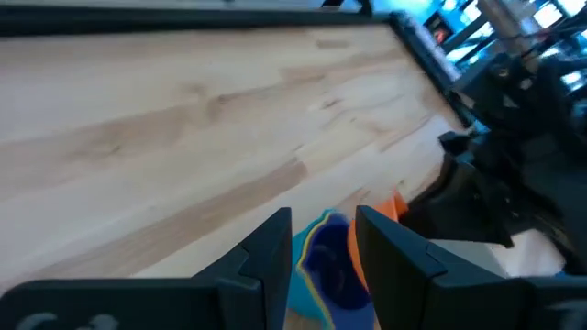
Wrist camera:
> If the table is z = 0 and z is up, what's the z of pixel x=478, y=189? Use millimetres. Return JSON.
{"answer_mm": 169}
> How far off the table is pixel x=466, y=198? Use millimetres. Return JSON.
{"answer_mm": 160}
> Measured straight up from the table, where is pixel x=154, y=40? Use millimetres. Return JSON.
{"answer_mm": 0}
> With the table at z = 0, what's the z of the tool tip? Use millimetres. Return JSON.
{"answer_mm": 176}
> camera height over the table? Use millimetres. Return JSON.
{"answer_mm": 260}
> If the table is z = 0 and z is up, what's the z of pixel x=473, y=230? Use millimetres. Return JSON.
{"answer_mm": 150}
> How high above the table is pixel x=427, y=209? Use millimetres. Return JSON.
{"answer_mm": 136}
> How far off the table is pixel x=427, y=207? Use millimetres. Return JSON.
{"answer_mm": 137}
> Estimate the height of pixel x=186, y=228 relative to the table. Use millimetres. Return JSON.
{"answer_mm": 0}
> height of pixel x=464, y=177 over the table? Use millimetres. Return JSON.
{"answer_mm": 165}
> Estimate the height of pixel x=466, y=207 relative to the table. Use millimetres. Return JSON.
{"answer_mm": 156}
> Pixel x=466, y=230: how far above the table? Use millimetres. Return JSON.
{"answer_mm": 147}
